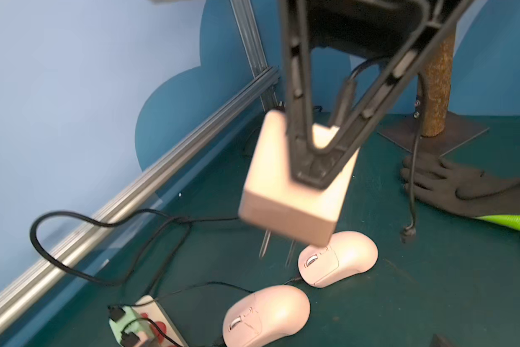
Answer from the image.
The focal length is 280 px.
From the jaws, the pink mice at <266, 317> is off to the left as seen in the photo.
Relative to the pink charger at <288, 203>, the pink mice at <266, 317> in camera depth is farther.
In image terms, the vertical direction the pink mice at <266, 317> must move to reach the pink charger at <288, 203> is up.
